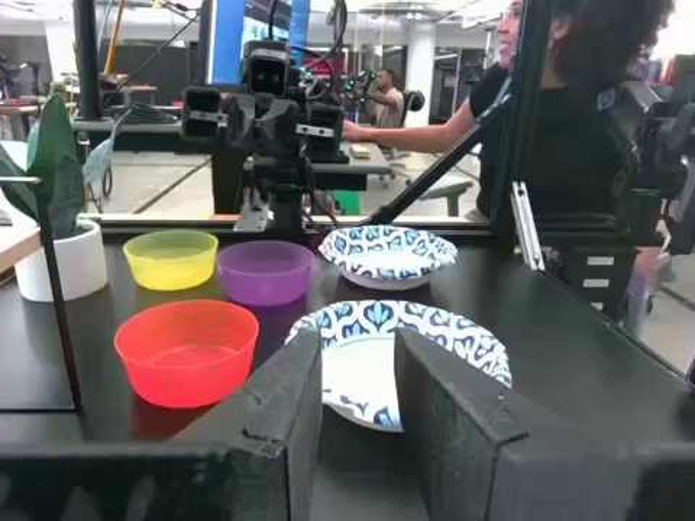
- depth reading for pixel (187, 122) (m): 0.541
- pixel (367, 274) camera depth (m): 0.584
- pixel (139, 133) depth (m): 1.186
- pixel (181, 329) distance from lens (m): 0.437
